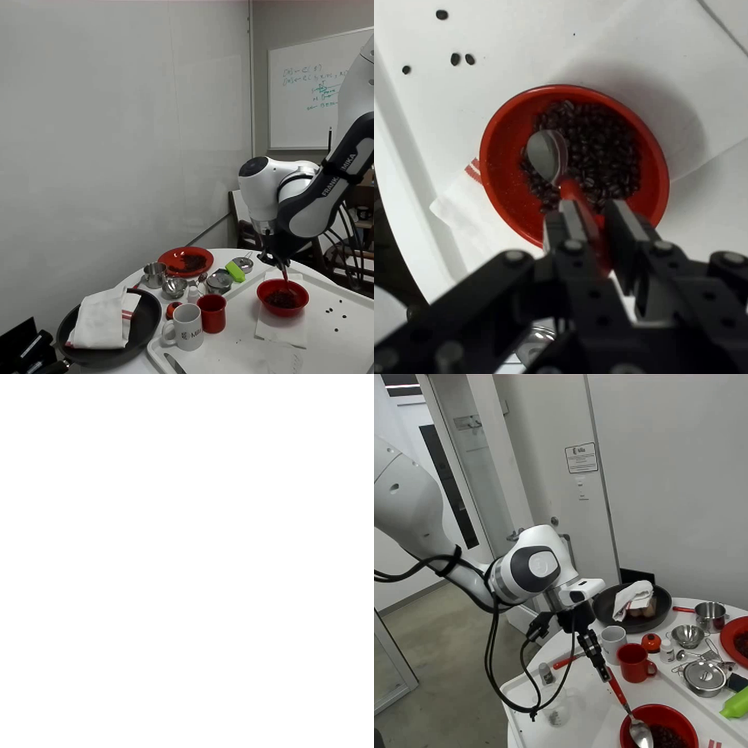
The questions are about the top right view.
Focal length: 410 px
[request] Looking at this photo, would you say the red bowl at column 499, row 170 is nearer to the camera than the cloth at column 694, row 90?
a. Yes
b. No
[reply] b. No
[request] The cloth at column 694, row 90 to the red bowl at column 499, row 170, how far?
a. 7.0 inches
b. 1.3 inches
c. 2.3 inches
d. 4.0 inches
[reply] a. 7.0 inches
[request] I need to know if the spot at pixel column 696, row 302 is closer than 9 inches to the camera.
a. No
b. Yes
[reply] b. Yes
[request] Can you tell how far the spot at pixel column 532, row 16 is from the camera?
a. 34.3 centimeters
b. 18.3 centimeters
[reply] a. 34.3 centimeters
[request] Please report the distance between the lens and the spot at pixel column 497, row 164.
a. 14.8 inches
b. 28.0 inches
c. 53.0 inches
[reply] a. 14.8 inches
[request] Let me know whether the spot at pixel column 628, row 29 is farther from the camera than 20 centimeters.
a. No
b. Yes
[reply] b. Yes
